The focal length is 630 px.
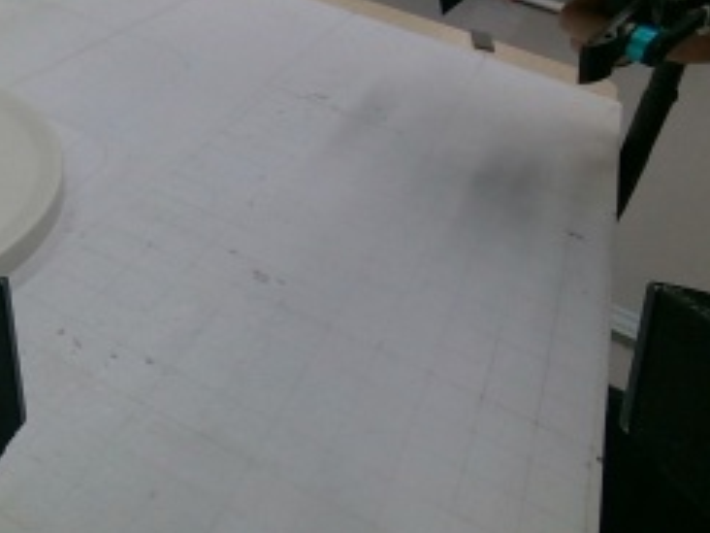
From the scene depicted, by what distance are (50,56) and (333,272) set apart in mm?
264

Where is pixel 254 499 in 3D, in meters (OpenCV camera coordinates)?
(-0.035, 0.080, 0.214)

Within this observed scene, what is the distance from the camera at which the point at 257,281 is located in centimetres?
29.6

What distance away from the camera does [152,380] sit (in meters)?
0.238

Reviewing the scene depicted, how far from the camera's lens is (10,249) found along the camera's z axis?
0.255 metres

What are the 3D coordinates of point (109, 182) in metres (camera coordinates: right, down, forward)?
(-0.132, -0.045, 0.324)

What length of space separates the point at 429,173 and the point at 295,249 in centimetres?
12.9

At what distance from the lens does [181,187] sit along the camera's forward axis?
335mm

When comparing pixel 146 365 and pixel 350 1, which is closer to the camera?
pixel 146 365

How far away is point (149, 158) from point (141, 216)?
54 millimetres

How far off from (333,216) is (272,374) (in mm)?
120

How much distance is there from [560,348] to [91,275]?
22.2 cm

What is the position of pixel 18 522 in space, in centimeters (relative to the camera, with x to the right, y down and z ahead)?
(-10.6, 8.1, 18.4)

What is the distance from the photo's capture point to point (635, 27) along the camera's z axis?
0.308m

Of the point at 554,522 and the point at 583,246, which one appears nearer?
the point at 554,522

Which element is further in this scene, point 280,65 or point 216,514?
point 280,65

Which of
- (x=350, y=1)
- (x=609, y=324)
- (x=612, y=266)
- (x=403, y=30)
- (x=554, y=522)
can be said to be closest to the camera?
(x=554, y=522)

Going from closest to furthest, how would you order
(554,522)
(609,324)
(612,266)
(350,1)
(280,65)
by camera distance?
(554,522), (609,324), (612,266), (280,65), (350,1)

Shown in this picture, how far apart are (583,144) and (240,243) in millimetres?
301

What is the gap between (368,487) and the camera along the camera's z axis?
23.1cm

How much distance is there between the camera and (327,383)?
0.262 m

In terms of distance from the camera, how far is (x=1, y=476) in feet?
0.634

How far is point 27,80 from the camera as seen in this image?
1.245 feet
